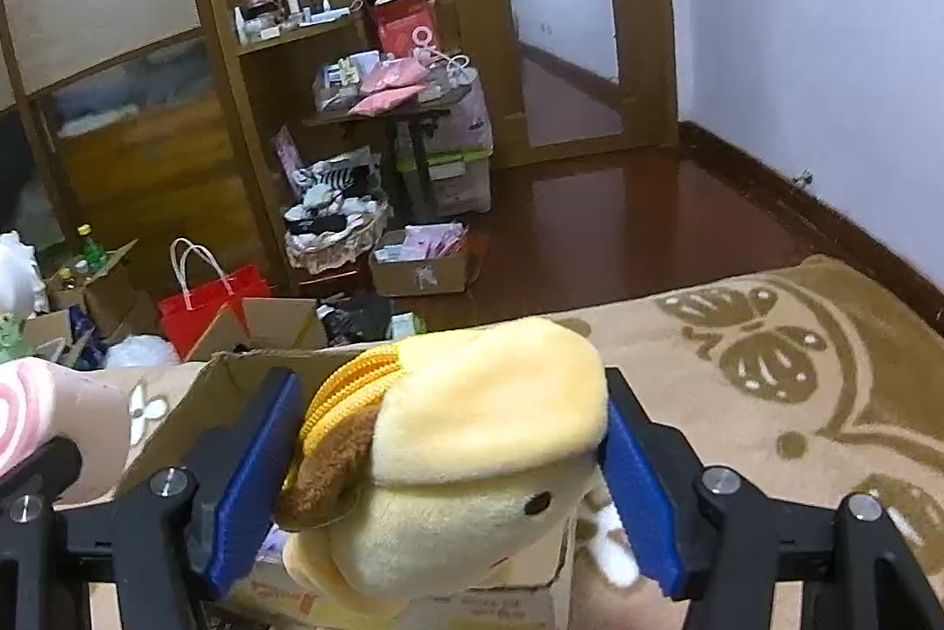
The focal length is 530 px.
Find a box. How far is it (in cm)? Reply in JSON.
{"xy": [445, 272], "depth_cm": 131.6}
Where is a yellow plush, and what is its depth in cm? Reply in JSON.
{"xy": [445, 450], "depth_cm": 9.1}
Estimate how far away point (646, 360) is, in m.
0.407
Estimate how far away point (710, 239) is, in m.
1.425
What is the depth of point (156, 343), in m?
0.991
